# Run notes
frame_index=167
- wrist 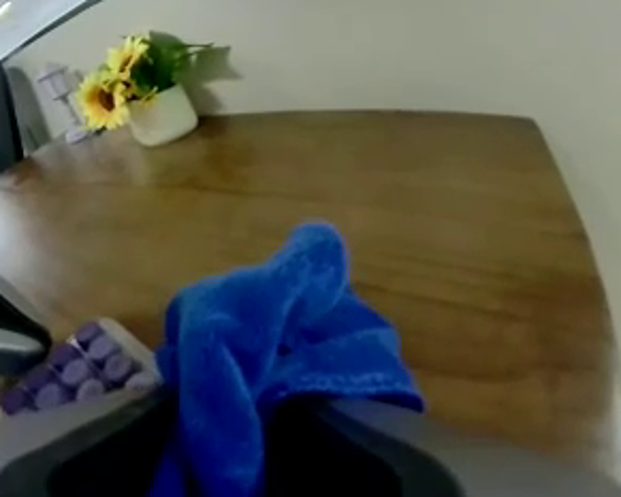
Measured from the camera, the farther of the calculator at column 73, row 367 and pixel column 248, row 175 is pixel column 248, row 175.
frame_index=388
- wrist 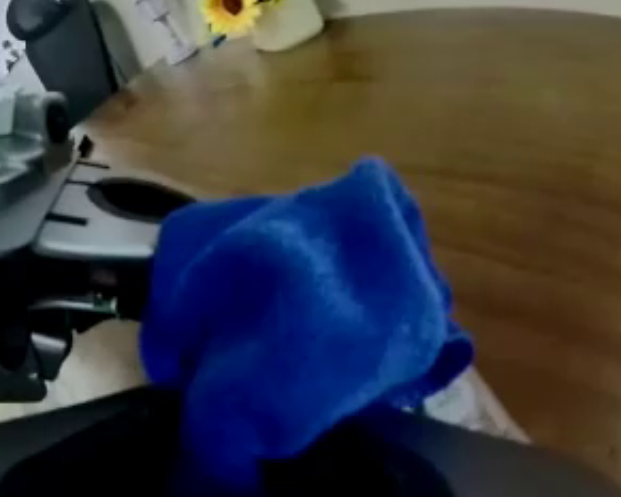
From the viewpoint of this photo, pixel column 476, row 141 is twenty-two centimetres away.
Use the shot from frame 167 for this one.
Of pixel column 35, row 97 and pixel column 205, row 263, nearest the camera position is pixel column 205, row 263.
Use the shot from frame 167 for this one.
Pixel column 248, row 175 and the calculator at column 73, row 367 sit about twenty-six centimetres from each other.
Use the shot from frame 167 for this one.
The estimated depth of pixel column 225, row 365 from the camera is eight centimetres.
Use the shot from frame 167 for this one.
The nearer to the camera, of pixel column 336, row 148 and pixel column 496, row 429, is pixel column 496, row 429.
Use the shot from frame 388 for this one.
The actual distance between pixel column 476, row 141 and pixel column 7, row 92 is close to twenty-eight centimetres.
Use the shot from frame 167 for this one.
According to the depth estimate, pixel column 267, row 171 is thirty-four centimetres from the camera.
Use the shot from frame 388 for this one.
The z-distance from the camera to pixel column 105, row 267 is nine centimetres.
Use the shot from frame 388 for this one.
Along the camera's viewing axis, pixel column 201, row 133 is thirty-five centimetres out.
